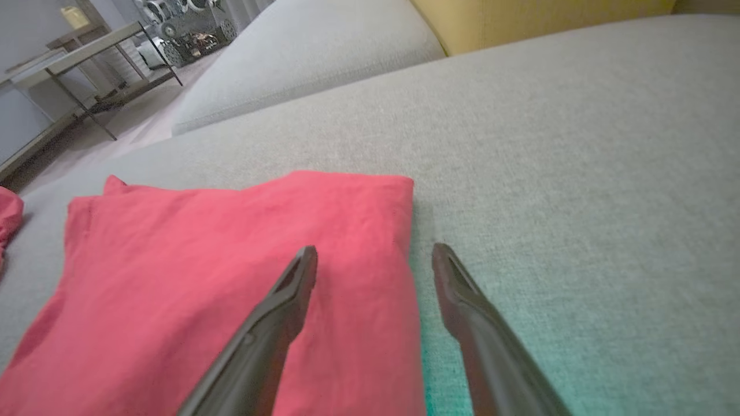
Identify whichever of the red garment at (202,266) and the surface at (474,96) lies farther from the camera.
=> The surface at (474,96)
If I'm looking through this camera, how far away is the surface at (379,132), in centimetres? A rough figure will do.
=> 22 cm
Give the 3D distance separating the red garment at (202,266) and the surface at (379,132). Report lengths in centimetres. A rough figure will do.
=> 16 cm
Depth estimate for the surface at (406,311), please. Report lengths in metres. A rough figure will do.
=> 0.11 m
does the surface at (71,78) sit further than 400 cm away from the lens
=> No
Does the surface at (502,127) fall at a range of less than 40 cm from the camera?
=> Yes
